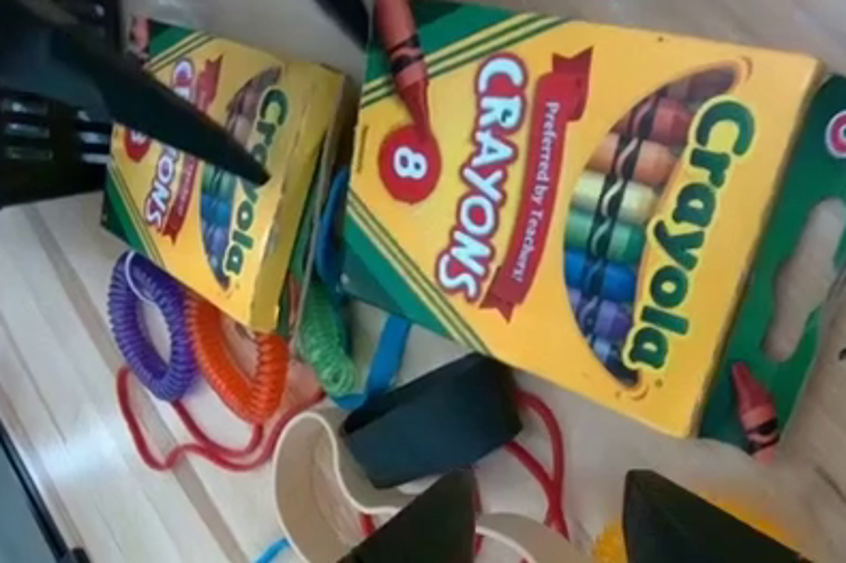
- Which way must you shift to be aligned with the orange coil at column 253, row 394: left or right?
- Left.
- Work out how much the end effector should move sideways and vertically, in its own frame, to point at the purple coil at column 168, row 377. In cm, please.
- Left: 12.7 cm; down: 3.4 cm.
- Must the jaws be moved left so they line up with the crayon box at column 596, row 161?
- No.
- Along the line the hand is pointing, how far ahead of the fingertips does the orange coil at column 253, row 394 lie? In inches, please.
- 4.3 in.
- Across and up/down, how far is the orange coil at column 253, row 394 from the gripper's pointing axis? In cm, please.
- Left: 8.4 cm; down: 2.7 cm.
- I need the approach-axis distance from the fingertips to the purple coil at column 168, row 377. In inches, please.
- 5.6 in.
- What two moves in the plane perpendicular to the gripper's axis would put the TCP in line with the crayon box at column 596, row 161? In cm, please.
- Right: 1.1 cm; up: 4.7 cm.
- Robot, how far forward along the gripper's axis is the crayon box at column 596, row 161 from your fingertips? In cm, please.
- 4.4 cm.
